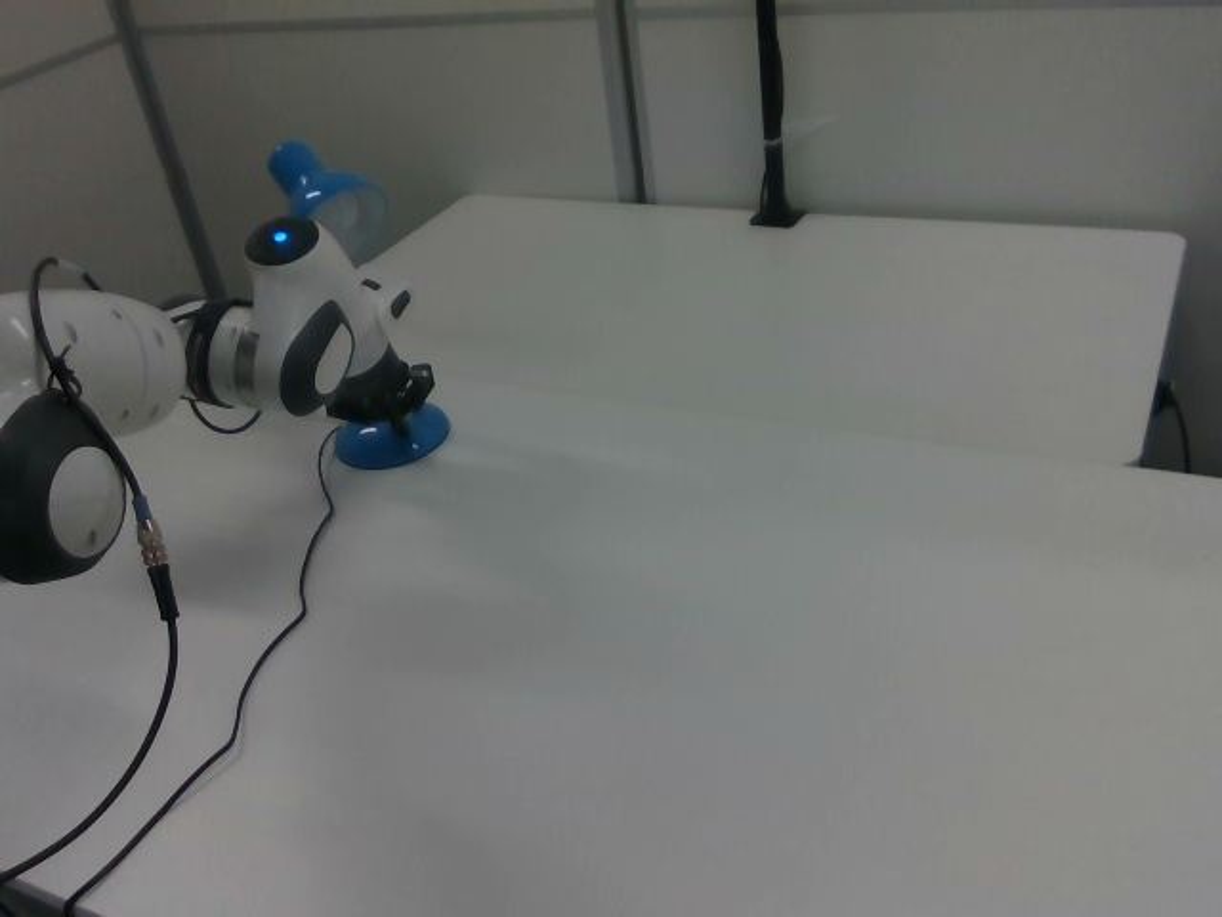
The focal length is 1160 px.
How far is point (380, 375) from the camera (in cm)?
123.8
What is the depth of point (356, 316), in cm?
115.3
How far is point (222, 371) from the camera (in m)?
1.068
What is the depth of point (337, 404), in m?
1.308
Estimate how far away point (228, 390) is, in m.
1.078
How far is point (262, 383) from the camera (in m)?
1.060
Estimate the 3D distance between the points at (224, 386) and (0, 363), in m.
0.332
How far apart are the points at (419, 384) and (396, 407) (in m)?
0.039
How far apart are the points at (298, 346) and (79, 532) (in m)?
0.391
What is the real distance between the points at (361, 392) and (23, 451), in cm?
57.1
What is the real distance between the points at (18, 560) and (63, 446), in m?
0.072
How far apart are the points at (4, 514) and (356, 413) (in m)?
0.657
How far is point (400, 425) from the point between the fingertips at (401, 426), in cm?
2.1
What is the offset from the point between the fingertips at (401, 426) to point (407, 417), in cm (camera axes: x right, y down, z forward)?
1.2, -1.0, -2.7
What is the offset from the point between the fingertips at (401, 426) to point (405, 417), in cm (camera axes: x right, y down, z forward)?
1.0, -1.0, -2.8
